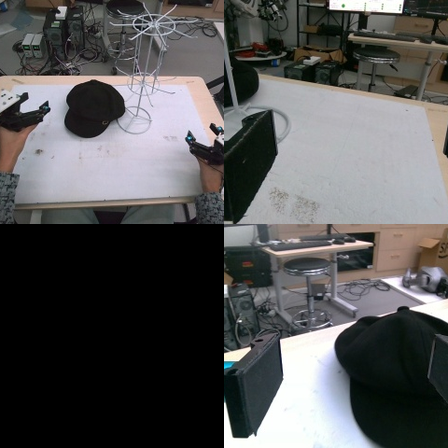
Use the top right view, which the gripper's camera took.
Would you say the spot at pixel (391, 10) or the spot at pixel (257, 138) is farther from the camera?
the spot at pixel (391, 10)
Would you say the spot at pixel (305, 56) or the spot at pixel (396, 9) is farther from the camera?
the spot at pixel (305, 56)
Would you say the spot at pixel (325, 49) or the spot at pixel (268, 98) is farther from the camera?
the spot at pixel (325, 49)
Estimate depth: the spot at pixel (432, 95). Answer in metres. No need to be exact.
2.3 meters
